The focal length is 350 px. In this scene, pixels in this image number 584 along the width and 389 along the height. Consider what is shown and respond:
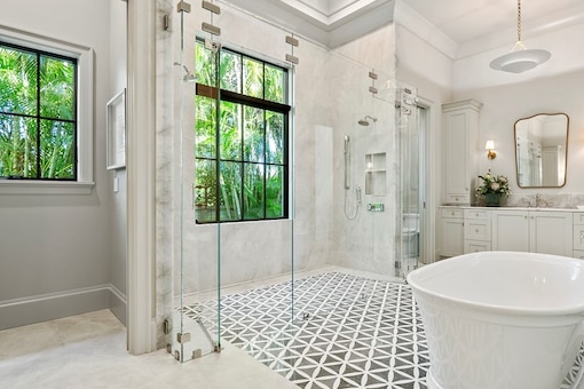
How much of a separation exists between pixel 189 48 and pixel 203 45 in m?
0.18

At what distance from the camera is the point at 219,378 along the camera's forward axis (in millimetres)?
1987

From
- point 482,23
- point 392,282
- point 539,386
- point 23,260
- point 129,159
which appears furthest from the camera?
point 482,23

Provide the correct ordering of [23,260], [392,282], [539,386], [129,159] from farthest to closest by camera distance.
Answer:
[392,282], [23,260], [129,159], [539,386]

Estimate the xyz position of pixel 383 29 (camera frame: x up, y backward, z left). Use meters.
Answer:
(2.13, -4.37, -1.18)

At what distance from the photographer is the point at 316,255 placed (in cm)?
436

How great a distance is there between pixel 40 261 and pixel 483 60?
19.7ft

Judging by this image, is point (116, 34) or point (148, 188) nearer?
point (148, 188)

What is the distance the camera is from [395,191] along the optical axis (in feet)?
13.5

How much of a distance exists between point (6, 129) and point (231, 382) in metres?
2.61

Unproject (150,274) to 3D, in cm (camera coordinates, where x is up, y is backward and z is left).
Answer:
(-52, -231, 91)

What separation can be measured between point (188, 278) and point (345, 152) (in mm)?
2331

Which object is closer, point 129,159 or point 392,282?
point 129,159

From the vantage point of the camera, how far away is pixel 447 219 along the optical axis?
5.03 meters

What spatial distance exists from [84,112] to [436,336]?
323cm

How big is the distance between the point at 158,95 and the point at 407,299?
2.82 meters

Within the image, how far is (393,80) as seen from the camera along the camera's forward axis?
420 centimetres

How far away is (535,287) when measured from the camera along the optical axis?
2469mm

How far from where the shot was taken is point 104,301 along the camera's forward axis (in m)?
3.17

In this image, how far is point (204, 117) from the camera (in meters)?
2.64

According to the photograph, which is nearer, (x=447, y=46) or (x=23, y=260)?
(x=23, y=260)

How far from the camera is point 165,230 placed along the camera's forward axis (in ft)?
7.77

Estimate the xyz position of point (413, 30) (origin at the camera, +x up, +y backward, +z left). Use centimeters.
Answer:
(225, -461, -167)
